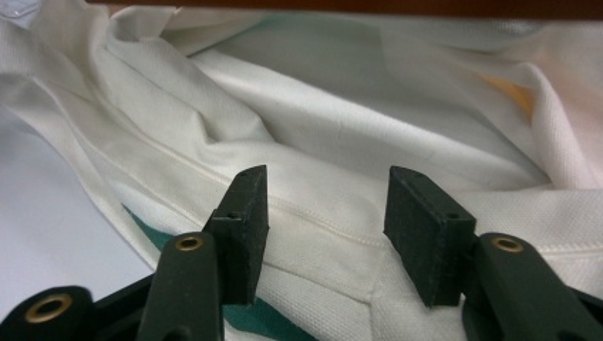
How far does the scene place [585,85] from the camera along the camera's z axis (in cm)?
12.0

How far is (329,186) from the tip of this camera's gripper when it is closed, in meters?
0.01

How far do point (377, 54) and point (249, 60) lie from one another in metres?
0.08

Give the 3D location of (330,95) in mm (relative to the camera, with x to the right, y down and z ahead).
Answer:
(17, -42, 175)

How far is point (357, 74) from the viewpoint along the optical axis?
0.610ft

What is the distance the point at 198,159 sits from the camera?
13.2 cm

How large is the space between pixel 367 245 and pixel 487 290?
0.04 metres

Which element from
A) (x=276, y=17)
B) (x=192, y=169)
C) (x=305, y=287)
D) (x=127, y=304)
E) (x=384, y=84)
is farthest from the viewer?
(x=276, y=17)

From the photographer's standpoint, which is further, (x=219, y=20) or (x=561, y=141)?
(x=219, y=20)

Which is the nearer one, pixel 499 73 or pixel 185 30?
pixel 499 73

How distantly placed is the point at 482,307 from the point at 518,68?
0.11m

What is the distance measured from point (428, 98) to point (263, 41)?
11.6 cm

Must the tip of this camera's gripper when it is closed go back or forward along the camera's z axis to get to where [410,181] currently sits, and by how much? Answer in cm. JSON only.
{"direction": "back", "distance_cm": 2.8}

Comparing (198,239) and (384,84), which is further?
(384,84)

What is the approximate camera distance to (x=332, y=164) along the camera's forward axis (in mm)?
137

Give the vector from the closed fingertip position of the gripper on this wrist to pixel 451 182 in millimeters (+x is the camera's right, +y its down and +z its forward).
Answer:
(57, -1, 23)

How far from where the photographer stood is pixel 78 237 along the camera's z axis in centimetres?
13.8

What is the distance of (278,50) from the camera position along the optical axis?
0.676 ft

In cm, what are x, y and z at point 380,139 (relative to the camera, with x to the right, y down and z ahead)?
(3.9, -1.5, 15.3)

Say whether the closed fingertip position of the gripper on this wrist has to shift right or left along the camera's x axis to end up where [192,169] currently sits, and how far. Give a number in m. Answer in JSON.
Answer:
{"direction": "left", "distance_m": 0.053}

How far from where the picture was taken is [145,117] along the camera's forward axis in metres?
0.15

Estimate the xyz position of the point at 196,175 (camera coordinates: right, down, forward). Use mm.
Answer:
(-42, 2, 124)

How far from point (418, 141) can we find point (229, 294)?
0.386ft

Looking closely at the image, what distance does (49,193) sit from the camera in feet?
0.50

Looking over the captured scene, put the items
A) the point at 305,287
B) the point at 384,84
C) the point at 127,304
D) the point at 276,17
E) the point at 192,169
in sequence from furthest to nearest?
the point at 276,17
the point at 384,84
the point at 192,169
the point at 305,287
the point at 127,304

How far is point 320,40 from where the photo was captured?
21.1 centimetres

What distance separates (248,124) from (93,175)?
3.16 inches
